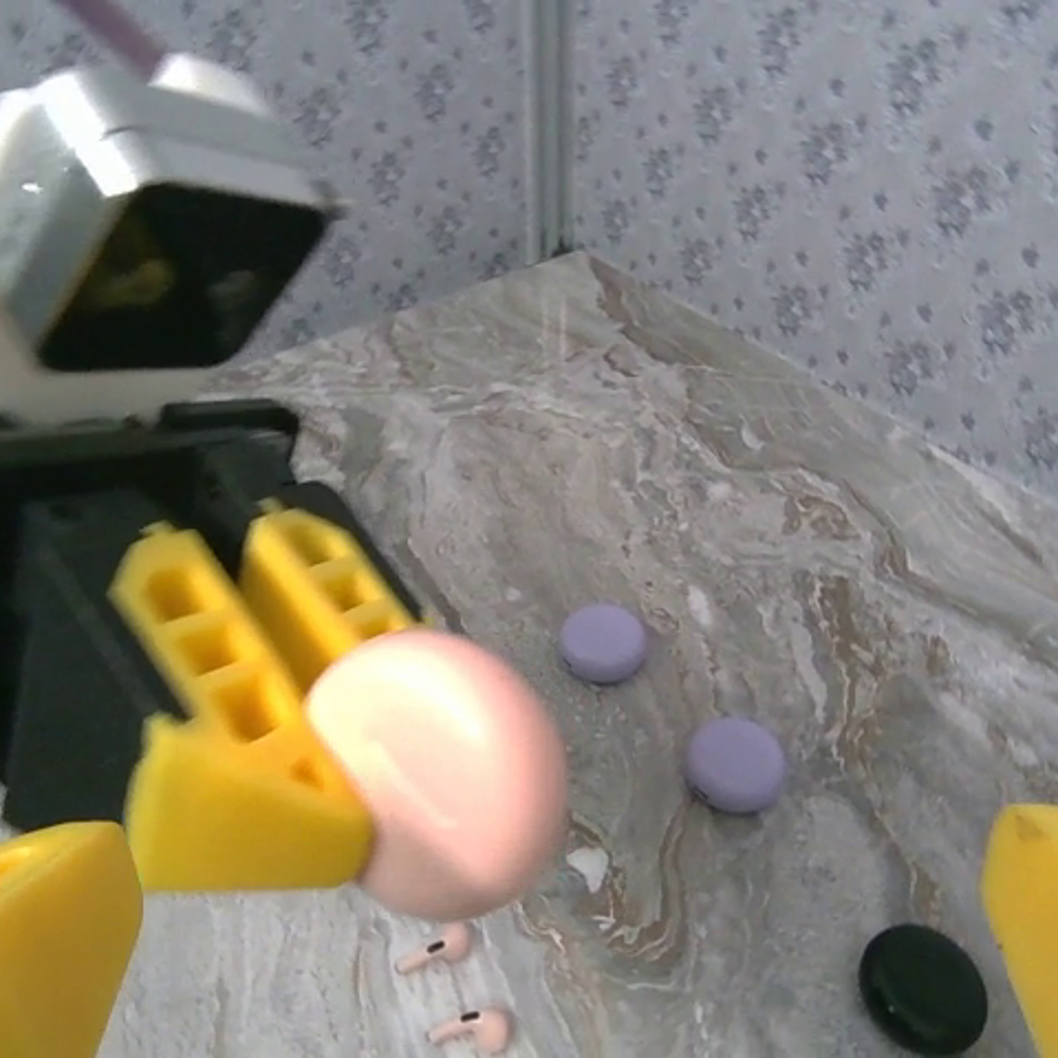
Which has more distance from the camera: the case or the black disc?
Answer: black disc
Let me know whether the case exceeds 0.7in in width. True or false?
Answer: true
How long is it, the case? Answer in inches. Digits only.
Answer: 1.8
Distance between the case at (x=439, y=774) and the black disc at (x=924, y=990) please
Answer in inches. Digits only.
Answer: 12.0
